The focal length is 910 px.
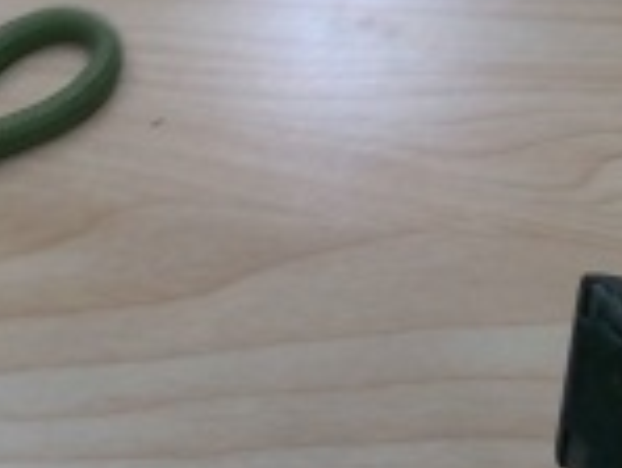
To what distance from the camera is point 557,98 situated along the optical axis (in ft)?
0.69

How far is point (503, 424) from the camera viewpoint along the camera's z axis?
157 mm

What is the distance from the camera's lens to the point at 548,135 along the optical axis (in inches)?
8.01

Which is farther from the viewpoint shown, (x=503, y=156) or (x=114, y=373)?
(x=503, y=156)

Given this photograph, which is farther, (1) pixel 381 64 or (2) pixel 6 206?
(1) pixel 381 64

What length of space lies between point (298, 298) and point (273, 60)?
0.07 metres

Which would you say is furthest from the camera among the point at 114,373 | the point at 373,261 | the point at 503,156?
the point at 503,156

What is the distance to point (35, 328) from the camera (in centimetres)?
15.6

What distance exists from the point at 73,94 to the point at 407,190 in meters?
0.07

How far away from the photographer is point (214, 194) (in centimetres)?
18.1

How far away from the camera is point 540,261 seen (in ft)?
0.59

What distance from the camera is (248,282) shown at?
0.554 ft

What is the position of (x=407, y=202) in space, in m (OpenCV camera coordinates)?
(0.018, -0.006, 0.186)

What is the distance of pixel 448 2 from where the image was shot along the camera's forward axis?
0.752 feet

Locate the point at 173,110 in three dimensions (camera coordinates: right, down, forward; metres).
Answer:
(-0.030, -0.026, 0.195)

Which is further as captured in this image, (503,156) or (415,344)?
(503,156)

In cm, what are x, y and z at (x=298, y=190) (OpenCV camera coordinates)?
(-0.3, -0.9, 18.5)

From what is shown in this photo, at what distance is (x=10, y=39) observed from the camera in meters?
0.20

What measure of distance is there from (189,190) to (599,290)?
0.10 meters

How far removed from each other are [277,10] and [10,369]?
112 millimetres

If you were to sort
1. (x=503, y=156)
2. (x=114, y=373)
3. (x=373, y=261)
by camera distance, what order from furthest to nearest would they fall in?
(x=503, y=156) > (x=373, y=261) > (x=114, y=373)
